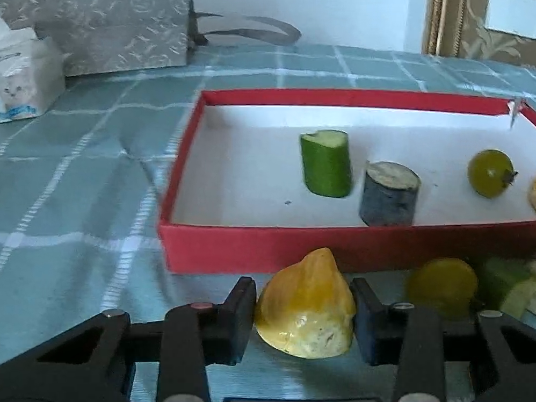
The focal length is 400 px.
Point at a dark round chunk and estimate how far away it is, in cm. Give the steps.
Location: (389, 194)
Edge pixels: (362, 191), (416, 199)
Size in the image = sqrt((416 - 362)**2 + (199 - 191)**2) = 55 px
True size ~ 3.3 cm
Distance from the camera = focal length * true size / size in the image = 400 * 3.3 / 55 = 24.0 cm
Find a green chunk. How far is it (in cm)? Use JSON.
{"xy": [508, 289], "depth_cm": 17.1}
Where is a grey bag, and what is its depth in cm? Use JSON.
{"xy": [102, 26], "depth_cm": 44.4}
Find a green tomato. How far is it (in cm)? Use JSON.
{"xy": [490, 166], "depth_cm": 26.6}
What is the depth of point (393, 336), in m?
0.10
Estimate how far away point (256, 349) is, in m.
0.17
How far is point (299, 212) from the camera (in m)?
0.25
